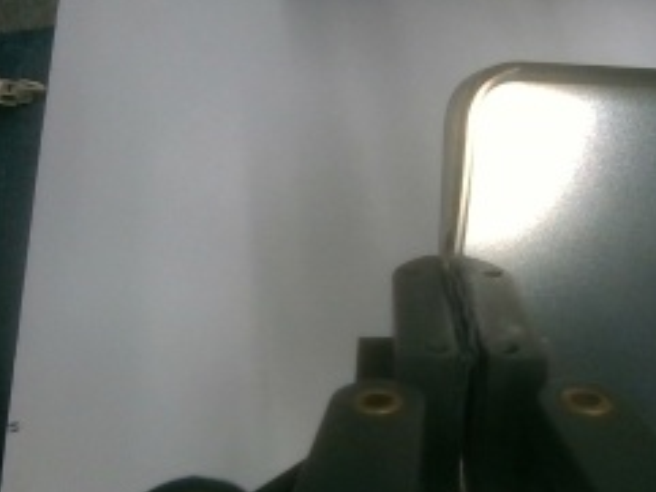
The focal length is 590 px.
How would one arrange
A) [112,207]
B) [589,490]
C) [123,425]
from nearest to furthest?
[589,490], [123,425], [112,207]

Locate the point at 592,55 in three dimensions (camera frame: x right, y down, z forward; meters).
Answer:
(0.114, -0.082, 0.246)

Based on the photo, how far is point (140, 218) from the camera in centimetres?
20.5

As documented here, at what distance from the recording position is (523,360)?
69 millimetres

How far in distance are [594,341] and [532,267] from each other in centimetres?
1.7

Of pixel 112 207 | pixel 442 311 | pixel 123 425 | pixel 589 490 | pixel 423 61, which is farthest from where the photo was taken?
pixel 423 61

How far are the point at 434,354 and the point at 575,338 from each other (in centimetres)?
3.6

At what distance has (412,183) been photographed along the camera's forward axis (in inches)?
8.54

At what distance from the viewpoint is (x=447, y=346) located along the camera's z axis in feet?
0.24

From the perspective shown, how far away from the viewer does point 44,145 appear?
0.21 meters

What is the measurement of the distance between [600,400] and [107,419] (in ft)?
0.50

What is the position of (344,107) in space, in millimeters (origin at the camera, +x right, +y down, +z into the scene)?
(7, -53, 227)

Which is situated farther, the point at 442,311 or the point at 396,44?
the point at 396,44

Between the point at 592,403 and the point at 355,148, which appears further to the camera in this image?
the point at 355,148

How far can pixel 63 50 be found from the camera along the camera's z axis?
0.750 feet

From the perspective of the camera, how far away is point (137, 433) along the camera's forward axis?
18.0 cm

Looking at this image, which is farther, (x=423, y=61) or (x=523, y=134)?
(x=423, y=61)

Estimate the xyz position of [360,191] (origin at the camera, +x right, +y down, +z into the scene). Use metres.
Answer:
(0.012, -0.020, 0.214)

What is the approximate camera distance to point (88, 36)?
23.2cm

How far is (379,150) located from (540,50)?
0.291 ft

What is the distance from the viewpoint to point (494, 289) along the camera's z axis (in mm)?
84

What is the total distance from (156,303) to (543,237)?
13.7 cm

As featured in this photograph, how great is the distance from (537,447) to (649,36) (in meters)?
0.25
